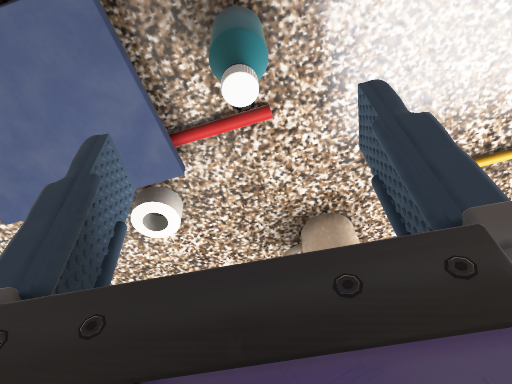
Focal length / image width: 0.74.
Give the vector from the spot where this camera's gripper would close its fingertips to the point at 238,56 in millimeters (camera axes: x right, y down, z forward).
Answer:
(-8, -92, 167)

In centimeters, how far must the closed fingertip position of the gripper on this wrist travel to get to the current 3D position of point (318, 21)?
32.8

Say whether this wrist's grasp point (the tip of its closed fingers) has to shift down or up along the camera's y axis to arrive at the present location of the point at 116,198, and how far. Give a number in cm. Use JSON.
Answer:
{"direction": "down", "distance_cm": 2.3}

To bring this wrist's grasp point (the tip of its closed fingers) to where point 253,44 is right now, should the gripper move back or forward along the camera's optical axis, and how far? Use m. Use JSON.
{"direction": "forward", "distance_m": 0.180}

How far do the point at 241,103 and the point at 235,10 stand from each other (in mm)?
140

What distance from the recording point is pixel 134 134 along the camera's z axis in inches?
17.94

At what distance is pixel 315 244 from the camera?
558 millimetres

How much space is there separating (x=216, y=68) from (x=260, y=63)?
0.129ft

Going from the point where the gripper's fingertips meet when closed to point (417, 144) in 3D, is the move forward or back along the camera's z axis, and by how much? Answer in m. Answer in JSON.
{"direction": "back", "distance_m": 0.049}

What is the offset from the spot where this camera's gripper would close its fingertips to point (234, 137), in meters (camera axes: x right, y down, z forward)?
(-0.021, -0.052, 0.355)

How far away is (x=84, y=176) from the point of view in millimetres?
124

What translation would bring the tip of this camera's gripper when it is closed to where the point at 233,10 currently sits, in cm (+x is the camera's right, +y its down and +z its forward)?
(-1.6, -16.4, 23.6)

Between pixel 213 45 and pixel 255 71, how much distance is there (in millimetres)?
49

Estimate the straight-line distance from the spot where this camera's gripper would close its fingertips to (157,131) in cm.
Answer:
32.7

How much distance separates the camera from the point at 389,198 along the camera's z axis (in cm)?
12.2

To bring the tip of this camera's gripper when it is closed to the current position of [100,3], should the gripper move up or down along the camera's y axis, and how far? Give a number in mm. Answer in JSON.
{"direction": "up", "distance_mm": 166}

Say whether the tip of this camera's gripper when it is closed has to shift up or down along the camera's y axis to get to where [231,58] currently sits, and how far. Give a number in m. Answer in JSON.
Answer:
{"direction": "up", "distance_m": 0.091}

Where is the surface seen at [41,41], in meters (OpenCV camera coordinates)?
(-0.216, -0.151, 0.383)

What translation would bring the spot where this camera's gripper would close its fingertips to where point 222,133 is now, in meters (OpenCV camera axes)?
(-0.037, -0.056, 0.351)

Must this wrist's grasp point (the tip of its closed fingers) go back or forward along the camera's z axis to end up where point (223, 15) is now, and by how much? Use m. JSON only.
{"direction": "forward", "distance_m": 0.234}
